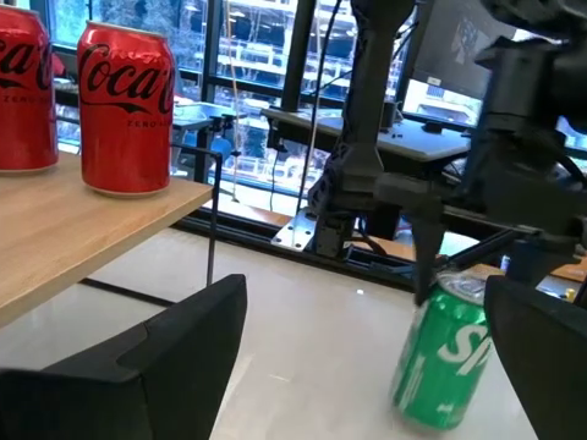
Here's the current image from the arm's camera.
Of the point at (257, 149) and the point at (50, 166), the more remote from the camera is the point at (257, 149).
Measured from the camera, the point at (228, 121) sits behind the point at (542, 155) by 203.9 centimetres.
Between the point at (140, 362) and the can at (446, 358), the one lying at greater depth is the can at (446, 358).
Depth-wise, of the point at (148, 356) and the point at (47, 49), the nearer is the point at (148, 356).
